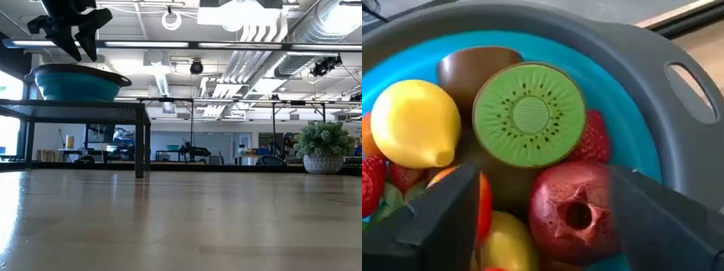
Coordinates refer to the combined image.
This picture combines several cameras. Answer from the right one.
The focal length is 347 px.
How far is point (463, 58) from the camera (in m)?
0.192
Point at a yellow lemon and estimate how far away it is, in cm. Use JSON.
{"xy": [414, 124], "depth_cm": 15.6}
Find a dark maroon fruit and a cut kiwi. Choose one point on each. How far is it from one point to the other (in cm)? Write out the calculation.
Dark maroon fruit: pixel (575, 213), depth ≈ 14.1 cm
Cut kiwi: pixel (530, 112), depth ≈ 15.6 cm
Gap across the image ≈ 4.5 cm
Depth gap = 15.6 − 14.1 = 1.5 cm
Total distance = √(gap across the image² + depth gap²) = √(4.5² + 1.5²) = 4.7 cm
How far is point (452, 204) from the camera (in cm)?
7.5
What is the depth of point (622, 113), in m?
0.174
